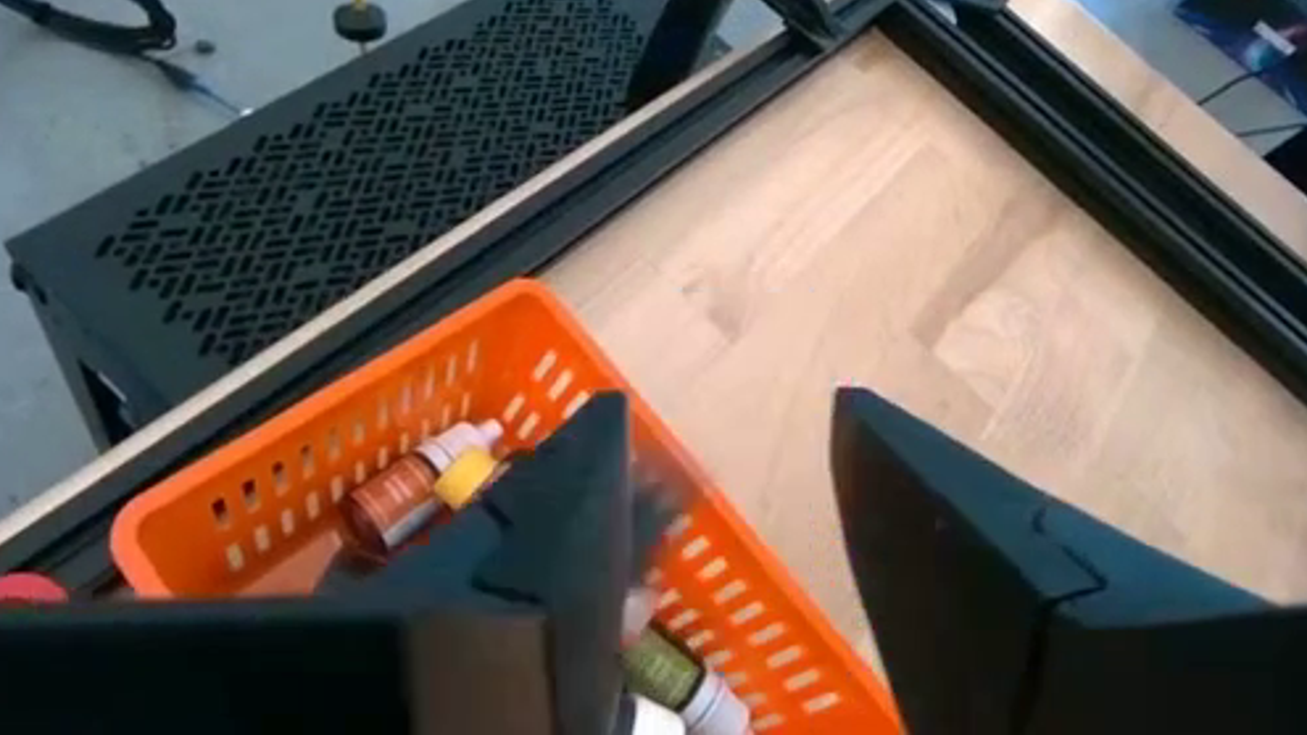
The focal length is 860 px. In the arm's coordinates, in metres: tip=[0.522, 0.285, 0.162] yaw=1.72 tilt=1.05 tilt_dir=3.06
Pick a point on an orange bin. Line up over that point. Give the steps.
Orange bin: at (509, 364)
Spot straight below the gripper: (476, 678)
Offset right in the image ≈ -0.007 m (measured parallel to the ground, though from here the point appears right of the landing spot)
Offset up in the image ≈ 0.073 m
Image right, in the arm's axes = (cos(yaw), sin(yaw)) = (cos(1.72), sin(1.72)) = (-0.149, 0.989)
Image up, in the arm's axes = (-sin(yaw), cos(yaw)) = (-0.989, -0.149)
Move = offset right × image right + offset up × image up = -0.007 × (-0.149, 0.989) + 0.073 × (-0.989, -0.149) = (-0.071, -0.018) m
Target = tip + move = (0.522, 0.285) + (-0.071, -0.018) = (0.451, 0.267) m
Distance to move = √((-0.071)² + (-0.018)²) = 0.073 m
Lined up to begin with (within 0.02 m)? 0.073 ≥ 0.02, so no
